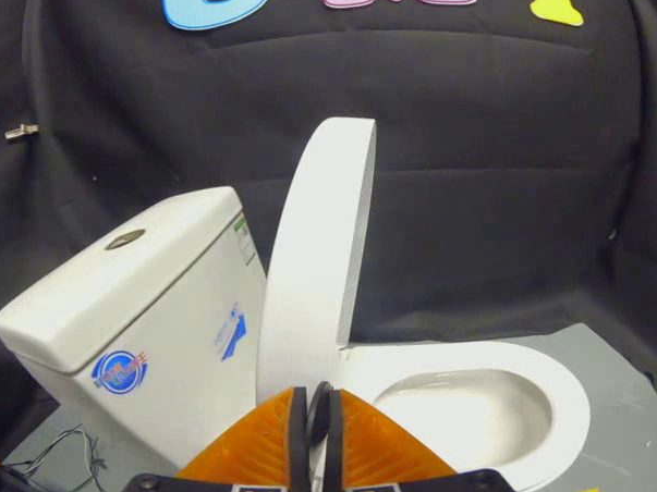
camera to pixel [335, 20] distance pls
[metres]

0.627 metres

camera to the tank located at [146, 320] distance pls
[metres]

0.301 metres

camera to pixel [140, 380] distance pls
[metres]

0.282 metres

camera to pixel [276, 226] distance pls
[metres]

0.948 metres

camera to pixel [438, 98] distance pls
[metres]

0.700 metres

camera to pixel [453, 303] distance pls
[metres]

1.011 metres

